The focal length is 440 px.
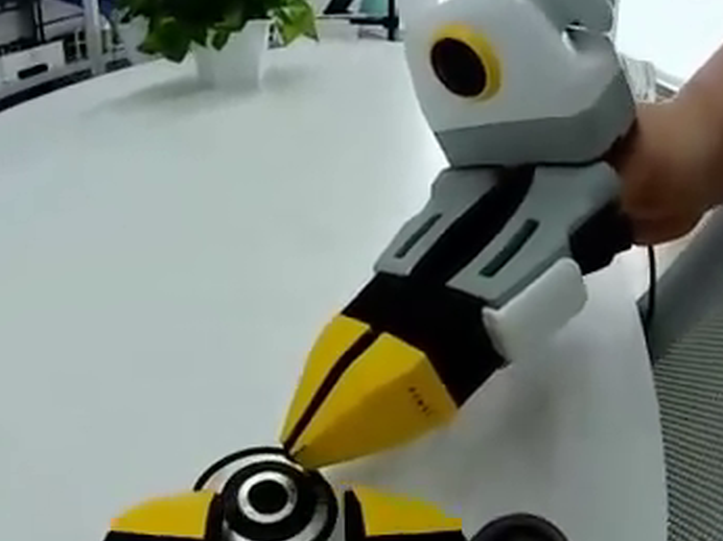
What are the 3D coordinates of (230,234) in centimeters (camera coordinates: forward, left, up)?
(29.9, 9.1, 2.5)

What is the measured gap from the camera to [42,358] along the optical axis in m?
0.186

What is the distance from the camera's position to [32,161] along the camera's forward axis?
0.433 meters

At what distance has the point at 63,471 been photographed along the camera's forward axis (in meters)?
0.138

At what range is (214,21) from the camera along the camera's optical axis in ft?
2.095

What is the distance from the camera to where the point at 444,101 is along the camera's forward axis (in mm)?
155

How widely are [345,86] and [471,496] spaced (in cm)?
72.9

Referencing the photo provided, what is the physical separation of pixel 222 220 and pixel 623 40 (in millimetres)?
5517

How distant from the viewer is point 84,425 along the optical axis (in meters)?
0.159

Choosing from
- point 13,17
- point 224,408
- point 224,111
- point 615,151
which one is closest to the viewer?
point 615,151

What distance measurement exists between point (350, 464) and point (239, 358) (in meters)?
0.077

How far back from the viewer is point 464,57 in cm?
13.3

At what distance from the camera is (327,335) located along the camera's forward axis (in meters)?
0.152

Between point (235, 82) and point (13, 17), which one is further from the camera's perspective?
point (13, 17)

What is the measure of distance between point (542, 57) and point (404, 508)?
0.438 feet

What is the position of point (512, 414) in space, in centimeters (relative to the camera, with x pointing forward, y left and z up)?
(19.0, -7.2, -6.5)

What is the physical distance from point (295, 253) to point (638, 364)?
0.227 m

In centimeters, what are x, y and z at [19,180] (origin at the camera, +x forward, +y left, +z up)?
(38.3, 37.9, 10.8)

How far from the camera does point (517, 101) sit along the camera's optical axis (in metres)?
0.133

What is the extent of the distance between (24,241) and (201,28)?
1.751ft

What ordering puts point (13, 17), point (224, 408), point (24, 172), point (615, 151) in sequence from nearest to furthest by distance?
point (615, 151)
point (224, 408)
point (24, 172)
point (13, 17)

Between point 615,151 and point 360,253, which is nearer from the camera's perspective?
point 615,151

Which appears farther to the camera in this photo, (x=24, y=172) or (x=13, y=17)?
(x=13, y=17)
